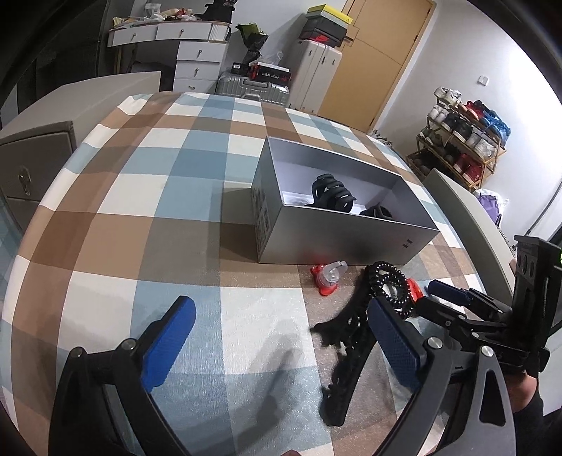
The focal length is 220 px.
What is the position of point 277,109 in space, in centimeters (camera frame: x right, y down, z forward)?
(-1.0, -31.2, 44.9)

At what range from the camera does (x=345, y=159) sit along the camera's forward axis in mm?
212

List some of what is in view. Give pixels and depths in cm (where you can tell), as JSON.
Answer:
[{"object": "headband", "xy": [354, 363], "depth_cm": 12.9}, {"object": "grey cabinet", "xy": [32, 168]}, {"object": "spiral tie", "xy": [390, 284]}, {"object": "box", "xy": [337, 239], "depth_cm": 16.1}, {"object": "shoe rack", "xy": [460, 147]}]

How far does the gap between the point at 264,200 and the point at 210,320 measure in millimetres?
96

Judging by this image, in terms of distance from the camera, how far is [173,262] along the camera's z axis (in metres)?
0.148

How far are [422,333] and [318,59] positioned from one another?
5.484 ft

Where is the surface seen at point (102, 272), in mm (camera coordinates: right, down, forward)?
(-134, 24, 120)

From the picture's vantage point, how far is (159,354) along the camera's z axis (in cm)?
6.8

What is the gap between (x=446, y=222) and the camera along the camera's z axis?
0.373 m

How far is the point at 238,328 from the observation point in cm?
13.4

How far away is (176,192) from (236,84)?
4.207 ft

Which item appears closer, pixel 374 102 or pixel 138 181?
pixel 138 181

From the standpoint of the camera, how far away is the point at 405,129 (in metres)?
1.738

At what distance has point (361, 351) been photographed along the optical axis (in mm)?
138

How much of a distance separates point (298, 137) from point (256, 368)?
0.366m

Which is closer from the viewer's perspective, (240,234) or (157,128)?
(240,234)

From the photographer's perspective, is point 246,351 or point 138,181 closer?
point 246,351

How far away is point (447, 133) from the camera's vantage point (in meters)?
1.070
